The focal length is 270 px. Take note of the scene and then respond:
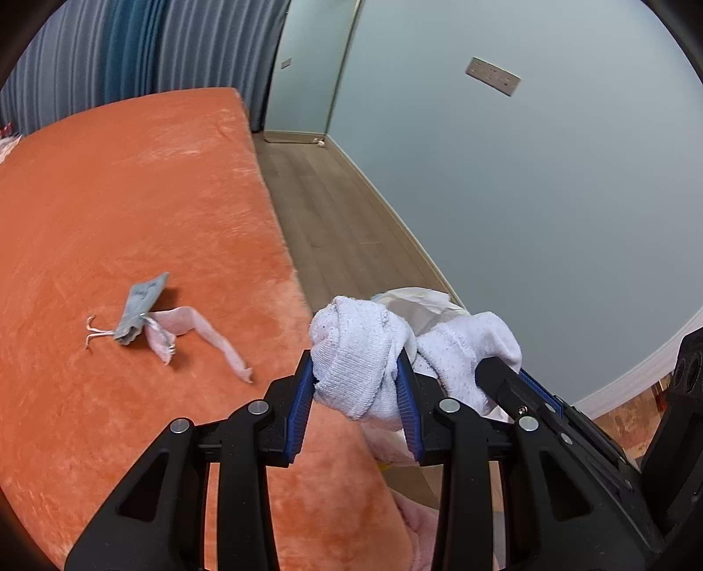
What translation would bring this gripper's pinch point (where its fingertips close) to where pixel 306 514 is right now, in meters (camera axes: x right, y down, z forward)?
(-0.045, 0.189, 0.060)

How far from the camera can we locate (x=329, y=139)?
181.3 cm

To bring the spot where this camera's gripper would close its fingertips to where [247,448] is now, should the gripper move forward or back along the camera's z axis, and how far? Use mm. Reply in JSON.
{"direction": "back", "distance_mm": 73}

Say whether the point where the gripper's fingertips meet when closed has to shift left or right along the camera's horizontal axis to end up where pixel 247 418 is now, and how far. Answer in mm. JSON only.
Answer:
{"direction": "left", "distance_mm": 32}

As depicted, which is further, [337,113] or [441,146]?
[337,113]

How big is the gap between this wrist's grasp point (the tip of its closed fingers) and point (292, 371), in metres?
0.19

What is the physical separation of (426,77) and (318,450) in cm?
140.6

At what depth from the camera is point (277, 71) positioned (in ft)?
4.41

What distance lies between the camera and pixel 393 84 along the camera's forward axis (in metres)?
1.15

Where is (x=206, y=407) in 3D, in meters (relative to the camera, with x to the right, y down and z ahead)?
(-0.154, 0.128, 0.232)

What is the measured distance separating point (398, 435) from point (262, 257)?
0.991 feet

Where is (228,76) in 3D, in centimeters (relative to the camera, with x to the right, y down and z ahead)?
(-79.6, -133.6, 120.5)

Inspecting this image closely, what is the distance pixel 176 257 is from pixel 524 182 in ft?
3.23

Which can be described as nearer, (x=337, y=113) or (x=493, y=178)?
(x=493, y=178)

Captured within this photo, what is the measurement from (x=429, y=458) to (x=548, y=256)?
3.015 feet

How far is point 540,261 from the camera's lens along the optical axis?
750mm

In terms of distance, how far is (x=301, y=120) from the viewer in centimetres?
172.7

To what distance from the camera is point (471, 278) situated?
1.03 meters

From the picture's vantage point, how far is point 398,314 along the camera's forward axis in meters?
0.40

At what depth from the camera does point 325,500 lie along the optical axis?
0.21m

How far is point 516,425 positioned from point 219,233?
435 millimetres

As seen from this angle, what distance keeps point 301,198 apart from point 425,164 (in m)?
0.64

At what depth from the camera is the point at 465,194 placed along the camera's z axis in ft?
3.19

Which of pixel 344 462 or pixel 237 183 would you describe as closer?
pixel 344 462

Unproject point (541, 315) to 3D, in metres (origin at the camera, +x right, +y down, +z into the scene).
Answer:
(0.654, 0.105, 0.772)

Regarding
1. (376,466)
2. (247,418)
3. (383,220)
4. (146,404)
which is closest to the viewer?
(247,418)

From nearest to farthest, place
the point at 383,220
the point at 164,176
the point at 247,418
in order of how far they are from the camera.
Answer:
the point at 247,418, the point at 164,176, the point at 383,220
